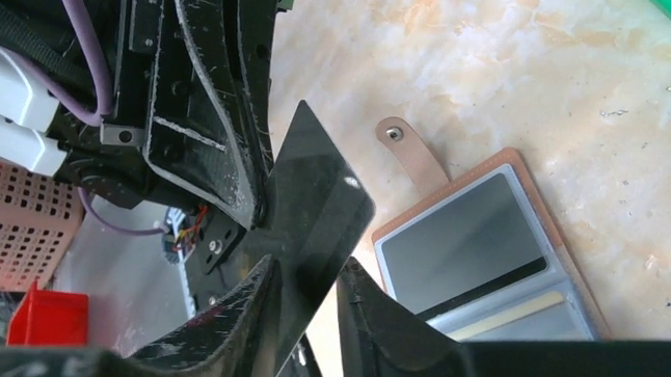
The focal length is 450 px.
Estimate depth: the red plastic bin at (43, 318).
616 millimetres
